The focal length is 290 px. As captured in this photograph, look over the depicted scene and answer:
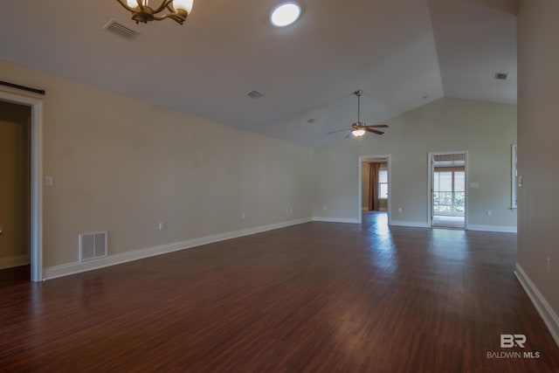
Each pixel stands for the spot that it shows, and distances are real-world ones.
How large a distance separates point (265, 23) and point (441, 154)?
684 centimetres

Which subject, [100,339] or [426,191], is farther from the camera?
[426,191]

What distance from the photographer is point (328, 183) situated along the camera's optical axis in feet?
32.4

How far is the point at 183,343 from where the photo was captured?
2143 mm

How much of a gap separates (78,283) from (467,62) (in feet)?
23.3

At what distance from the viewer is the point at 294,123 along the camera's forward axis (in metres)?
7.29

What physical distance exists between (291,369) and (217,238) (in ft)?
14.9

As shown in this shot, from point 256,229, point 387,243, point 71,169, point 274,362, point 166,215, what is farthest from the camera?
point 256,229

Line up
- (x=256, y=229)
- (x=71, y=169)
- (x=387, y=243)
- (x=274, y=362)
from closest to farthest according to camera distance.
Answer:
(x=274, y=362)
(x=71, y=169)
(x=387, y=243)
(x=256, y=229)

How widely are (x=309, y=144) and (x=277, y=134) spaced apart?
208 centimetres

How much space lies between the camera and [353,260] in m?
4.60

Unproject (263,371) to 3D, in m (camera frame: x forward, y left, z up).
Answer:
(1.81, 0.10, -1.18)

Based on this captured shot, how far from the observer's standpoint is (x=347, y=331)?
232 cm

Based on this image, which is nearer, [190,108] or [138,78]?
[138,78]

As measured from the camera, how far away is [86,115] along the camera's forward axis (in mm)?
3986

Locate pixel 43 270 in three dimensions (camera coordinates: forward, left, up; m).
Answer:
(3.57, 2.95, -1.05)

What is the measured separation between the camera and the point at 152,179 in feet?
15.9

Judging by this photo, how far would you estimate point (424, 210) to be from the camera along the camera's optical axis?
8.46m

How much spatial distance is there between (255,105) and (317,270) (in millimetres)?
3398

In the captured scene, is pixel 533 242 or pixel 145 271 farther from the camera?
pixel 145 271

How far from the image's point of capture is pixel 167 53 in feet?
12.0

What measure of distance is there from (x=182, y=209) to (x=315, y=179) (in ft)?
18.8

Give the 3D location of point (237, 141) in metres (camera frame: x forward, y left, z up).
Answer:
(6.71, 1.00, 1.05)
